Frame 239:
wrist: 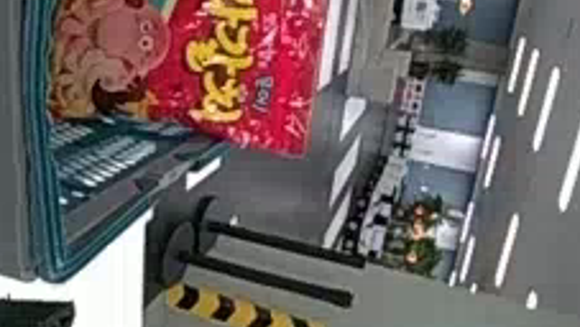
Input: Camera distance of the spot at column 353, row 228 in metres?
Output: Around 9.49 m.
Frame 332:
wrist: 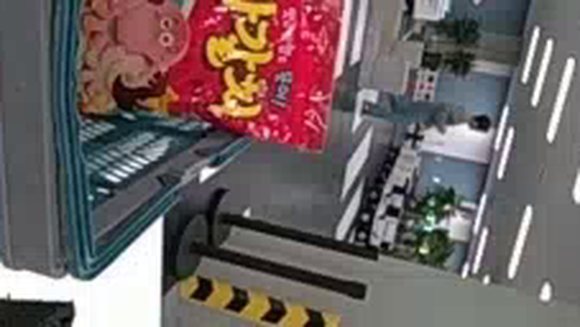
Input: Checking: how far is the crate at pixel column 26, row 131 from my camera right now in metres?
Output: Around 0.24 m.
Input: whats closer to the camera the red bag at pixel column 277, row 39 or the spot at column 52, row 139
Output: The spot at column 52, row 139.
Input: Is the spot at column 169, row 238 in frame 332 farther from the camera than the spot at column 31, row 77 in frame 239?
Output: Yes.
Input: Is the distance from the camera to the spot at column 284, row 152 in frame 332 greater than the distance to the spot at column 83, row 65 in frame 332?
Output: Yes.
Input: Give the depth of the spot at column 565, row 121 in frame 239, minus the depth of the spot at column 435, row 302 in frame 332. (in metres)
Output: 4.03 m.
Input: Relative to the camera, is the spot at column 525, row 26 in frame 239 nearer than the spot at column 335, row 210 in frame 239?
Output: No.
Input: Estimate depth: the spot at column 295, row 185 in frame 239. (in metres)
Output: Around 5.10 m.
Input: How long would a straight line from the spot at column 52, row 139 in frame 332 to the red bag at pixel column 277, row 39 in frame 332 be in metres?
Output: Around 0.23 m.
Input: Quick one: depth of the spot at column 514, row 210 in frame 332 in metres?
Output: Around 9.63 m.
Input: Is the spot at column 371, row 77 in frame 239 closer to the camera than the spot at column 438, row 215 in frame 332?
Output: Yes.
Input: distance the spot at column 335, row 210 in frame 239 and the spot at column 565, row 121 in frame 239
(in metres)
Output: Around 3.21 m.
